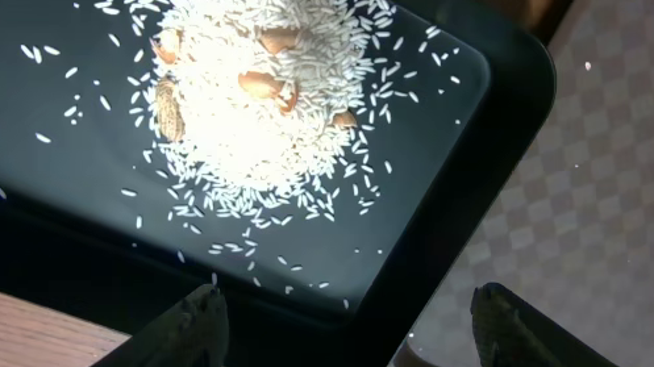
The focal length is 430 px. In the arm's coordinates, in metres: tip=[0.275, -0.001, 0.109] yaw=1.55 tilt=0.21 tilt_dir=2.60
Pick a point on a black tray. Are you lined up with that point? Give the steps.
Black tray: pixel (25, 247)
Spot straight below the gripper: (319, 162)
Gap right in the picture ≈ -0.133 m
Gap up in the picture ≈ -0.036 m
Picture right, in the arm's axes = (cos(yaw), sin(yaw)) = (cos(1.55), sin(1.55)) = (0.021, 1.000)
Picture up, in the arm's axes = (-sin(yaw), cos(yaw)) = (-1.000, 0.021)
Move = gap right · picture right + gap up · picture up = -0.133 · (0.021, 1.000) + (-0.036) · (-1.000, 0.021) = (0.033, -0.134) m
Target = tip + move = (0.275, -0.001) + (0.033, -0.134) = (0.308, -0.135) m
Distance to move = √(0.033² + (-0.134)²) = 0.138 m
Lined up (within 0.02 m)? 0.138 ≥ 0.02, so no
